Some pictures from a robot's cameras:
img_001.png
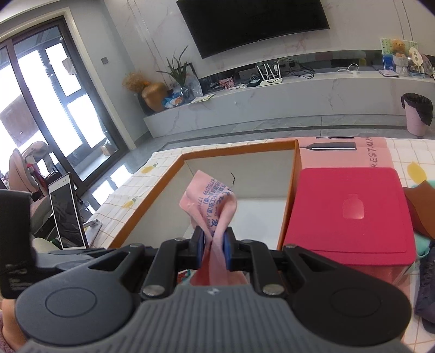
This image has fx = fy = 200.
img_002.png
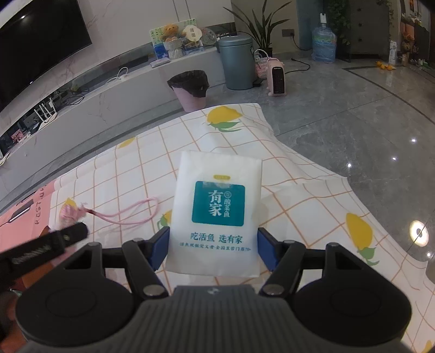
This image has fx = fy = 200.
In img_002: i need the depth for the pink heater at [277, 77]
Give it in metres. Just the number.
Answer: 1.10
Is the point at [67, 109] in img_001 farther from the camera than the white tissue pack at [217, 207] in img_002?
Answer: Yes
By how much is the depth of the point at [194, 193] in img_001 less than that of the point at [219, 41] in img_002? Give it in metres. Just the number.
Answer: 1.02
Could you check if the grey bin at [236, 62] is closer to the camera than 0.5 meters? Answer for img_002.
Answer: No
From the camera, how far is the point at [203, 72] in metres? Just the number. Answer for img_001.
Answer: 1.87
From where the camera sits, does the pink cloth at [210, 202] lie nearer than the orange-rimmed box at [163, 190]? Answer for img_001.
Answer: Yes
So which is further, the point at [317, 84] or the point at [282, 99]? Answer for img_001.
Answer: point at [282, 99]
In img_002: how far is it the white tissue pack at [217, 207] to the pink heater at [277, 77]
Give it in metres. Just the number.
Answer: 1.23
